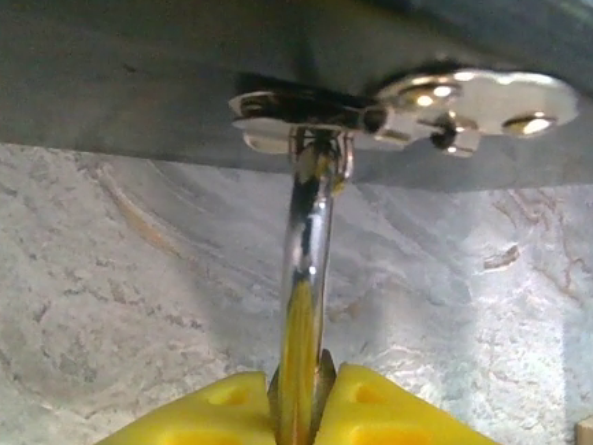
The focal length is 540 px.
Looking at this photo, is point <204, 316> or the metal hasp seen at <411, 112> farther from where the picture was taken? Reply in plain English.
Point <204, 316> is the farther one.
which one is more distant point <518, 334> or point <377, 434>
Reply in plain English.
Point <518, 334> is further.
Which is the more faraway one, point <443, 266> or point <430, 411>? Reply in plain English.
Looks like point <443, 266>.
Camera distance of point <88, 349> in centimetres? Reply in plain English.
Maybe 10.2 centimeters.
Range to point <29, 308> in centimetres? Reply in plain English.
Around 9.5 centimeters.
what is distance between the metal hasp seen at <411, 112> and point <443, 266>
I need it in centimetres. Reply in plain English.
Around 12.0 centimeters.
